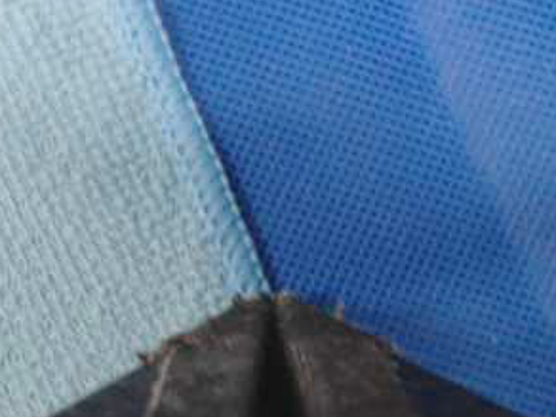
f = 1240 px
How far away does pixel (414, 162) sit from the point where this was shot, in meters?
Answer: That's 0.171 m.
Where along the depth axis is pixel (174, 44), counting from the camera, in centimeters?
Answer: About 17.1 cm.
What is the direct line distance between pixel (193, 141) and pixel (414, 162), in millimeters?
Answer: That's roughly 30 mm.
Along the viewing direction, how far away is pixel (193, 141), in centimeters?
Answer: Pixel (193, 141) sits about 16.9 cm away.
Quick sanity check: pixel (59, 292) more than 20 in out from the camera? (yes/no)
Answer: no
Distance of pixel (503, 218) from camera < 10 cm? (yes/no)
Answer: no
